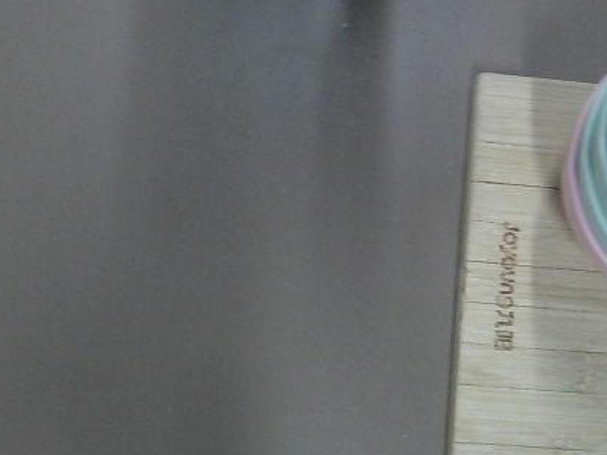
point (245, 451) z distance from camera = 35.8 cm
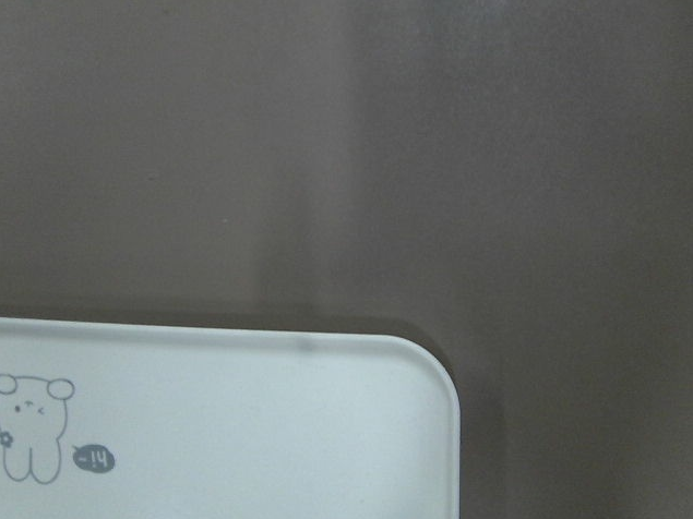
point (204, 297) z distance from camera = 27.5 cm
